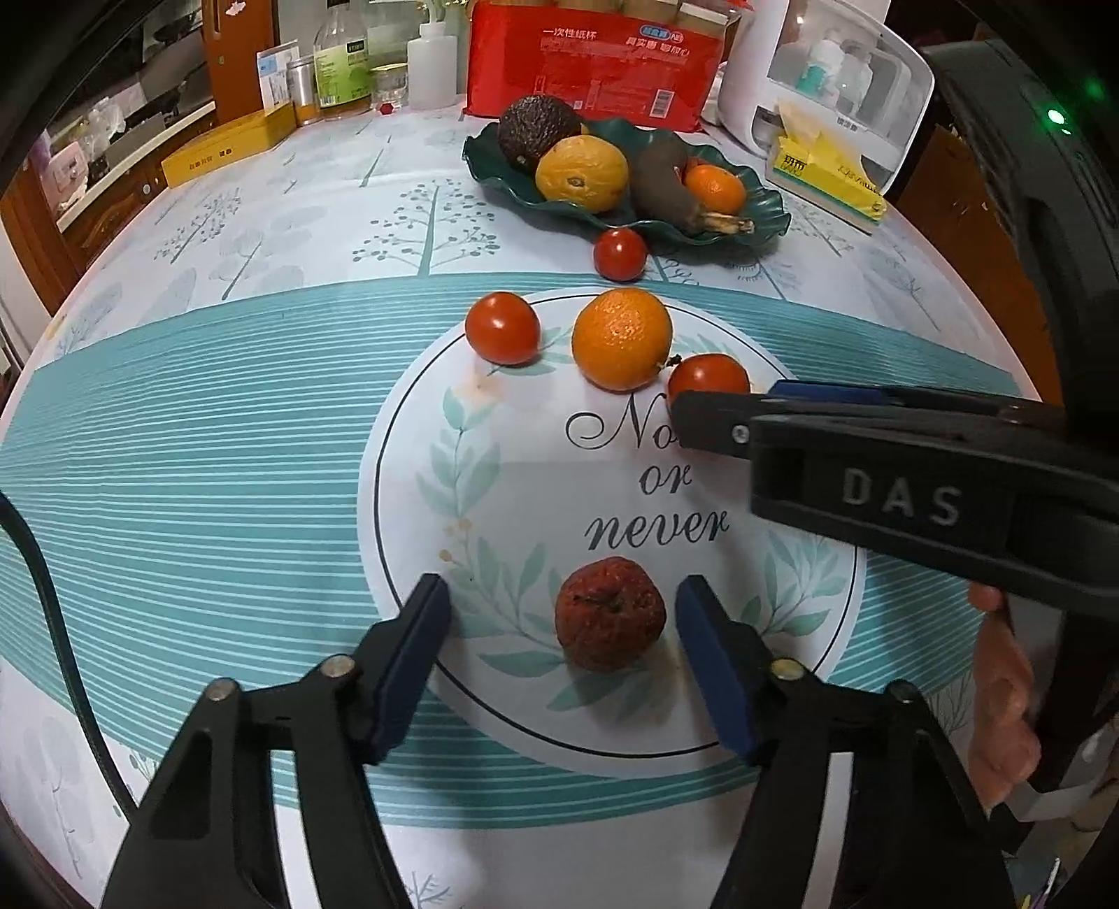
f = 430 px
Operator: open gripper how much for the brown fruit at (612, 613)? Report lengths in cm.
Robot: 2.9 cm.
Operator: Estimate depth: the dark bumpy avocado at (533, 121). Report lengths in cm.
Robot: 21.8 cm.
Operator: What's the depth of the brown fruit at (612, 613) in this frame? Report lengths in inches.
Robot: 4.0 in.
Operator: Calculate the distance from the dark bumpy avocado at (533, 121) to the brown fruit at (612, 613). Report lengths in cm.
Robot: 29.8 cm.
